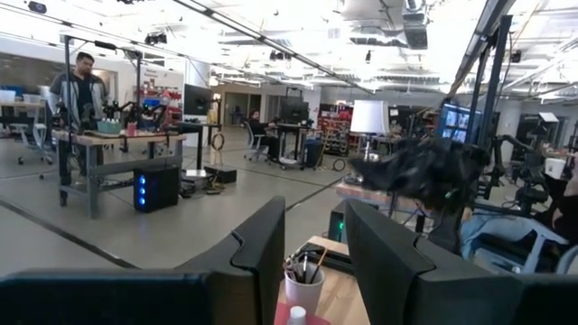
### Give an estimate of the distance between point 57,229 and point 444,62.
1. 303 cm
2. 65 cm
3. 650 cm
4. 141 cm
3.

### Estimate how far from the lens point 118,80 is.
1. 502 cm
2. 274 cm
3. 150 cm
1.

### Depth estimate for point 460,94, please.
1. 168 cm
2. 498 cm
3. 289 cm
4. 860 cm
2.

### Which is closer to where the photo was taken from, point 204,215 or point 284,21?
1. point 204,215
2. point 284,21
1.

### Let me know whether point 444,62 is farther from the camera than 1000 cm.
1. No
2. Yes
1.

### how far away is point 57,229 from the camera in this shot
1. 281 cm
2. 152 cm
1.

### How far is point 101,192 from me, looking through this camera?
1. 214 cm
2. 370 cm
2.

